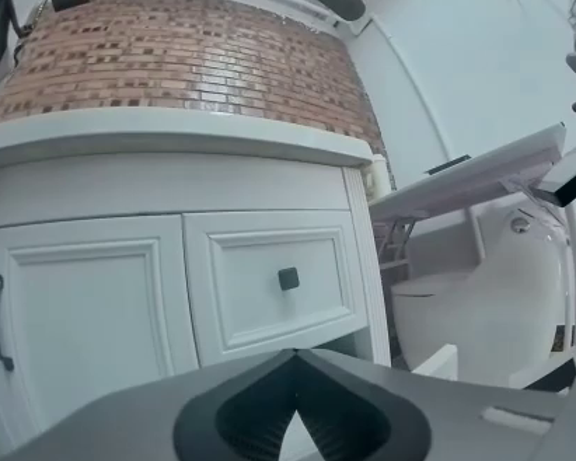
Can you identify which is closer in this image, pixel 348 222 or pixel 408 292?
pixel 348 222

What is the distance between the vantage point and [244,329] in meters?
0.28

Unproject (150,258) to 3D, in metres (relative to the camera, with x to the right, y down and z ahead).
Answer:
(-0.178, 0.034, 0.247)

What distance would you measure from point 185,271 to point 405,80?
161.6 centimetres

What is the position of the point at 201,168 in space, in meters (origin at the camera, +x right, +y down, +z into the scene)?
(-0.129, -0.093, 0.302)

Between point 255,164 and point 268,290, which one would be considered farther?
point 255,164

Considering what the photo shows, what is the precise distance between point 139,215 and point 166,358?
0.628 feet

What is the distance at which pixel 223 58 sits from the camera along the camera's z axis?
95.4 cm

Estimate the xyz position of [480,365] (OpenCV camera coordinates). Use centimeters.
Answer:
(61.6, 41.9, 44.7)

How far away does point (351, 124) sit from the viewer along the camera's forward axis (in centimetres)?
124.1

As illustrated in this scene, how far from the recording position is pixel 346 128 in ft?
3.98

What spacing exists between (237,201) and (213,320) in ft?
0.57

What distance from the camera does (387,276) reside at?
3.159ft

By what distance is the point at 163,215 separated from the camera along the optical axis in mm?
267

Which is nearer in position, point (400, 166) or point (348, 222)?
point (348, 222)

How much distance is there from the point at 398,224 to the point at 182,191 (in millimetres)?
975

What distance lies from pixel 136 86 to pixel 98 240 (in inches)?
36.06

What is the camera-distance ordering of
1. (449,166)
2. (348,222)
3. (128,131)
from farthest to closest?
(449,166) > (348,222) > (128,131)

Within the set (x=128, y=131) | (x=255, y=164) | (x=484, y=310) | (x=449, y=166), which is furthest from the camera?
(x=449, y=166)

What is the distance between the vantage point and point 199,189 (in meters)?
0.29

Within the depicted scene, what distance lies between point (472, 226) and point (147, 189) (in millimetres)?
1275

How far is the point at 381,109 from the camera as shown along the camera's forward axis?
131.9cm

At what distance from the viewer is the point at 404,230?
40.86 inches
